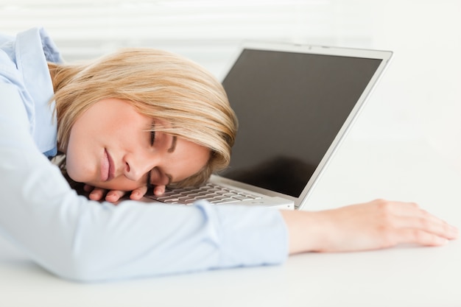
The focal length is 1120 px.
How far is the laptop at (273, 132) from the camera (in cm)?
146.8
